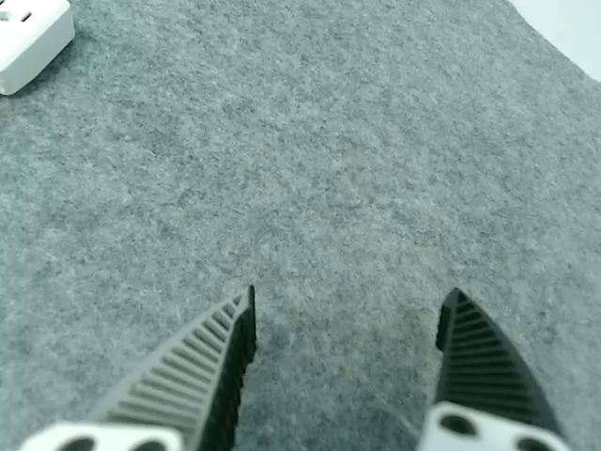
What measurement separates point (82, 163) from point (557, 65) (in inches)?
13.56

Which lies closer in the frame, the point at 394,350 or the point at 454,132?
the point at 394,350

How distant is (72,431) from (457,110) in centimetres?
26.0

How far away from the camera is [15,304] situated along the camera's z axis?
0.14 meters

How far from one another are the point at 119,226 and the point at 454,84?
0.22 m

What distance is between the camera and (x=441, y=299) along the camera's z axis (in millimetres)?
204

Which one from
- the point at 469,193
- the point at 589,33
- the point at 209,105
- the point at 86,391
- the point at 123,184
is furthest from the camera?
the point at 589,33

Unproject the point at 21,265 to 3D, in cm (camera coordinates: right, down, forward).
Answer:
(-9.7, 1.3, 14.9)

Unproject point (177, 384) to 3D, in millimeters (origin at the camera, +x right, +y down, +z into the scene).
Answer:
(-24, 32, 85)

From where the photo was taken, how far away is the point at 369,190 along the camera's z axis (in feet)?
0.71

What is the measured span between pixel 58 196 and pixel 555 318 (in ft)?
0.80

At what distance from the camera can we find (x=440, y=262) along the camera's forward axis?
213 millimetres

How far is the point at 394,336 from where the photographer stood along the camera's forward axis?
0.617ft

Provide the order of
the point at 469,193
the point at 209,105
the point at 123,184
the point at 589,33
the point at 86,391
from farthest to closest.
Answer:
the point at 589,33, the point at 469,193, the point at 209,105, the point at 123,184, the point at 86,391

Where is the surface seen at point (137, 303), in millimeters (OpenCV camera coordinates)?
(-60, 29, 157)

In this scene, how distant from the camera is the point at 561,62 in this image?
0.33 metres

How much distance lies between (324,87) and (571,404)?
20.5cm

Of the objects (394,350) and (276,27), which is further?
(276,27)

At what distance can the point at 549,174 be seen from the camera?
27.2 cm

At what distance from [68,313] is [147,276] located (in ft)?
0.10

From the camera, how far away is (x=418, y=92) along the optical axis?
25.9cm

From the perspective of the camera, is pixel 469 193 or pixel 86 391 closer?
pixel 86 391

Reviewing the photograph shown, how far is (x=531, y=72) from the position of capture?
1.020 ft
